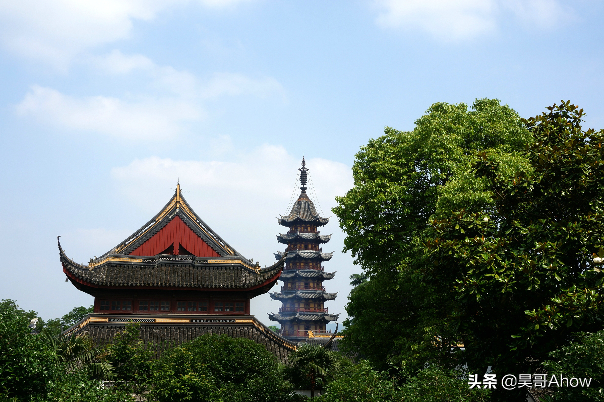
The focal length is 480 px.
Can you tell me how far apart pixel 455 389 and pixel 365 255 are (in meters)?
10.1

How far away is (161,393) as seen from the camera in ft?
41.6

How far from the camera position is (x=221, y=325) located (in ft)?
69.3

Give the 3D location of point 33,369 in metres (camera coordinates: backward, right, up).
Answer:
(-8.89, -4.95, -3.11)

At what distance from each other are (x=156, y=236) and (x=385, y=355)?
11.8 meters

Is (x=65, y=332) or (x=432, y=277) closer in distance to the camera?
(x=432, y=277)

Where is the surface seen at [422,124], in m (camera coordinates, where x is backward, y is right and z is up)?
(-19.78, 4.97, 3.15)

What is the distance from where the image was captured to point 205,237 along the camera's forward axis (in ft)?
75.8

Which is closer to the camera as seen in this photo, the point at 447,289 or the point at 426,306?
the point at 447,289

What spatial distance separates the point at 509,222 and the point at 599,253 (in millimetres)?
2293

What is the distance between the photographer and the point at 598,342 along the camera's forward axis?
7953 mm

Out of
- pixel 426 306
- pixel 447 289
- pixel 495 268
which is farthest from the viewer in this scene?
pixel 426 306

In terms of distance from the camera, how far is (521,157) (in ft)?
56.2

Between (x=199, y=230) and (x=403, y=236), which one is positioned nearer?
(x=403, y=236)

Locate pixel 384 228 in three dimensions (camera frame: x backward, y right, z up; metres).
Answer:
(-18.41, 3.17, -1.04)

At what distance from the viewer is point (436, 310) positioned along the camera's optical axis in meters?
17.2

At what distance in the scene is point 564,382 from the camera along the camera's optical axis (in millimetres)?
8461

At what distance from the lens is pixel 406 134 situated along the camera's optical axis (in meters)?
20.1

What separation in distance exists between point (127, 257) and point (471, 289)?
1616cm

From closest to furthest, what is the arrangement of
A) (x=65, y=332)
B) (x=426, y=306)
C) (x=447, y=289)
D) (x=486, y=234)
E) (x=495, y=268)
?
(x=495, y=268) < (x=486, y=234) < (x=447, y=289) < (x=426, y=306) < (x=65, y=332)

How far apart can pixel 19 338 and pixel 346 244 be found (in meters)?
12.9

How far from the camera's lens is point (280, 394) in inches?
603

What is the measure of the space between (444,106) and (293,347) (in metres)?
12.3
